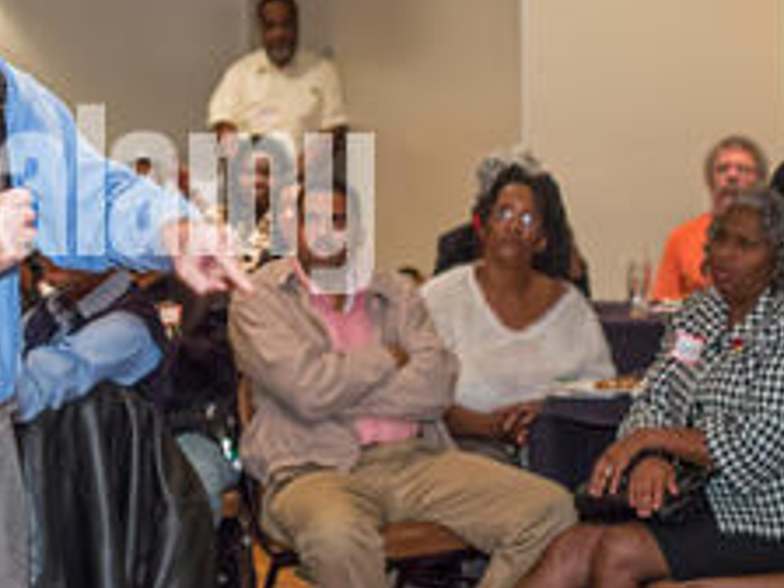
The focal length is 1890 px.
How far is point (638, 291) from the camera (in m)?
5.984
